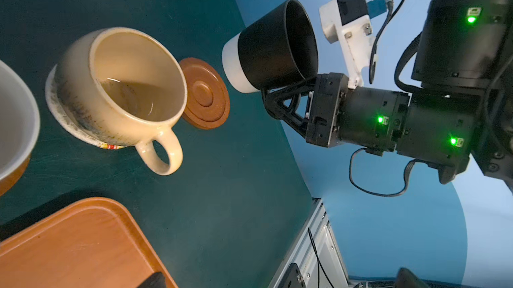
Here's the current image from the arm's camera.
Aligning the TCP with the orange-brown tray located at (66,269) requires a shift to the left.
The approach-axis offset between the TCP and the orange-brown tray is 0.079 m.
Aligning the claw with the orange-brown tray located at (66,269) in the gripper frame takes 0.194 m left and 0.096 m down.
